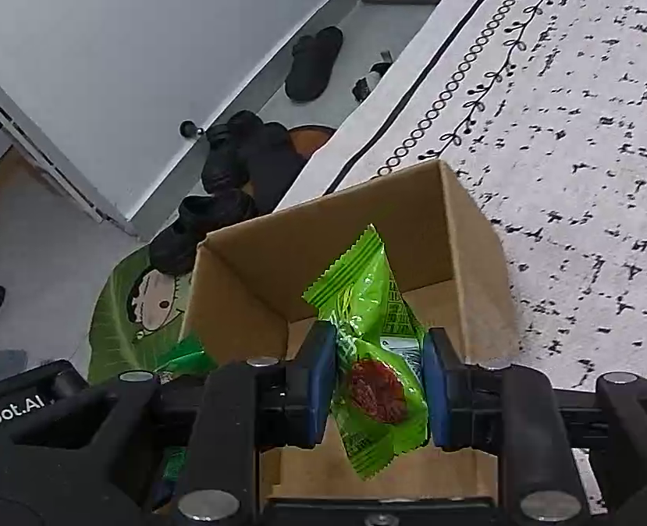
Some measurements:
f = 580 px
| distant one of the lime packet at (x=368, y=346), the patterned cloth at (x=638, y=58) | the patterned cloth |
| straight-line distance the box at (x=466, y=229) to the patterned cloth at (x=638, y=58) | 22 cm |
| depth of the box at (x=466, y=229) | 25 cm |
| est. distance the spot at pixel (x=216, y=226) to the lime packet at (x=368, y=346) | 104 cm |
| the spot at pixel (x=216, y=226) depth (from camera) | 114 cm |
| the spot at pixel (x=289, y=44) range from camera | 142 cm |
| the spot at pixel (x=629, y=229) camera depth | 29 cm |
